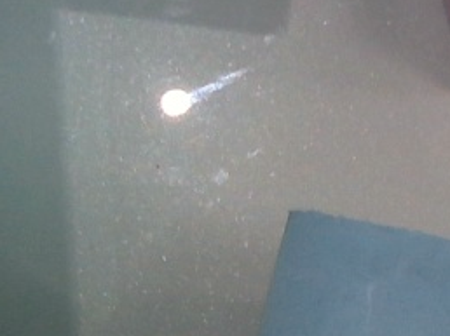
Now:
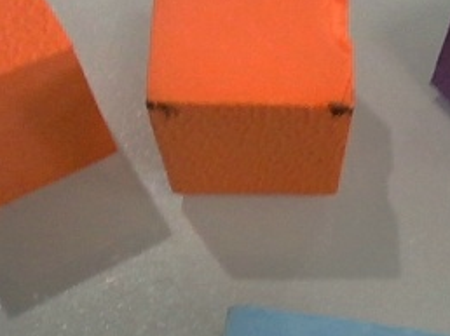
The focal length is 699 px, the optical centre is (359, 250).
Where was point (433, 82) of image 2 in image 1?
out of view
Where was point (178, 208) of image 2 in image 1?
out of view
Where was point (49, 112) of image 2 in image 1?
out of view
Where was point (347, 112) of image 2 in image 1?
out of view
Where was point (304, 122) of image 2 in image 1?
out of view
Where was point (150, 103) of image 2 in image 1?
out of view
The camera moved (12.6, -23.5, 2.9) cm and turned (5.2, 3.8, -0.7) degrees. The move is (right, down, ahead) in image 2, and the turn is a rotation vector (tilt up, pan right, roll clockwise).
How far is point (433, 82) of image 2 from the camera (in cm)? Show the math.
Match in image 1: out of view, so can't triangulate
Depth ≈ 27.0 cm
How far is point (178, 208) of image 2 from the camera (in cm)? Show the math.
Match in image 1: out of view, so can't triangulate
Depth ≈ 24.7 cm
